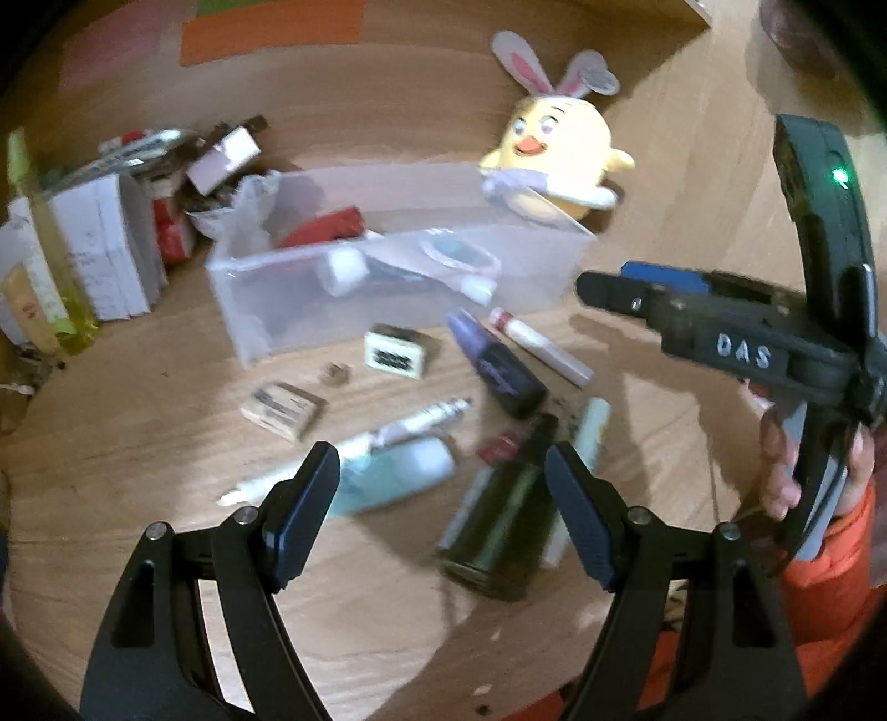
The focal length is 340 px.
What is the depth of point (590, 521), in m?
0.073
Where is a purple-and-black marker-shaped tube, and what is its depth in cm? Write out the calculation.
Location: (495, 368)
Edges: (478, 375), (507, 347)
Size in the image = √((507 − 478)² + (375 − 347)²) = 40 px
Physical size ≈ 2.4 cm
Distance = focal length × physical size / size in the image = 340 × 2.4 / 40 = 20.4 cm
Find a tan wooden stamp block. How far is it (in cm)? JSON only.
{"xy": [283, 407], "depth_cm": 17.0}
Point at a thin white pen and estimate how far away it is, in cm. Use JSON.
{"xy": [355, 450], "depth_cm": 16.2}
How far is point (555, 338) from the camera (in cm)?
25.6
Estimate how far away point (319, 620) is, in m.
0.108
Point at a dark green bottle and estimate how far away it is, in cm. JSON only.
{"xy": [499, 526], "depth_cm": 11.6}
